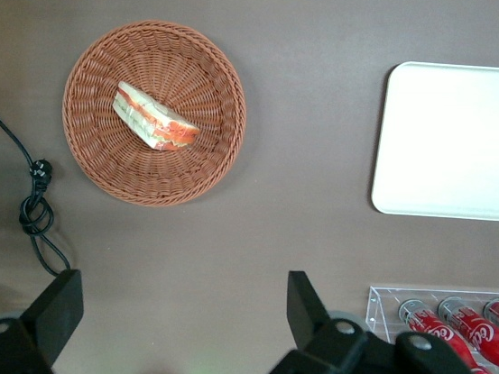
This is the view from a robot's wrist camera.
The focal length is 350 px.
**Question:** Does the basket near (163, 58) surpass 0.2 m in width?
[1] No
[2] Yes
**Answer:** 2

